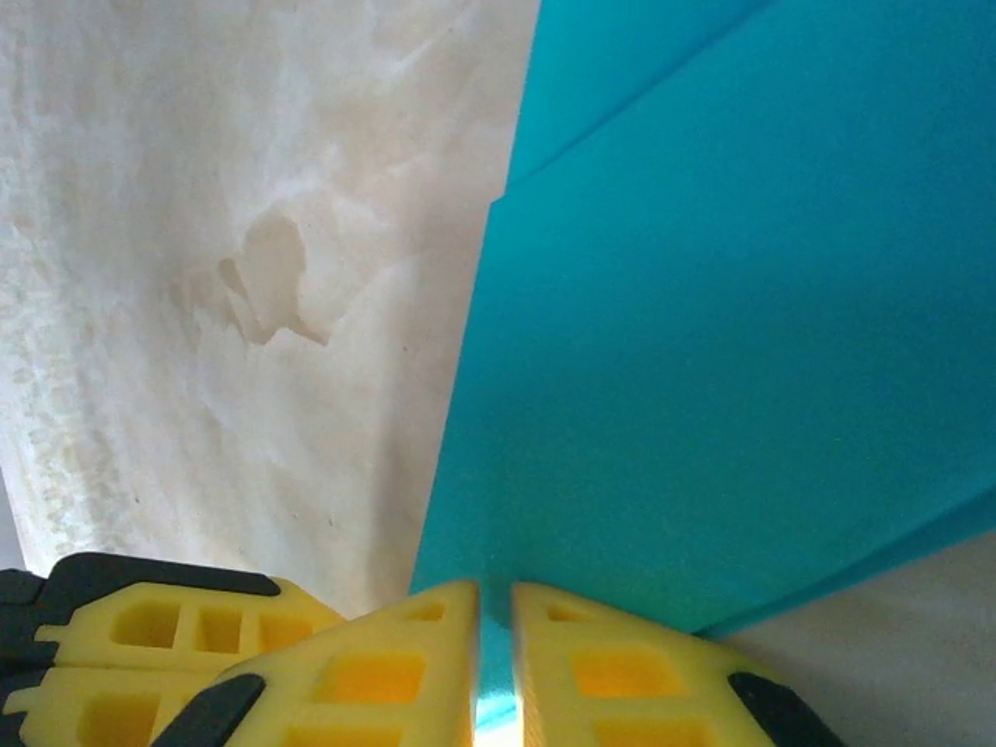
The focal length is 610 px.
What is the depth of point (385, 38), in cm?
9.1
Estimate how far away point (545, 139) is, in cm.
7.4
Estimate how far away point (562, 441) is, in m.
0.079
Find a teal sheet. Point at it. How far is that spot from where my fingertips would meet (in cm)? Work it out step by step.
Where the fingertips would meet: at (502, 611), depth ≈ 9.3 cm
Teal sheet: at (724, 405), depth ≈ 6.3 cm
Ahead = object depth − fingertip depth = 6.3 − 9.3 = -3.0 cm
Right of the fingertips ≈ 2.3 cm
Down from the fingertips ≈ -3.3 cm
Total distance = √(ahead² + right² + down²) = √((-3.0)² + 2.3² + (-3.3)²) = 5.0 cm
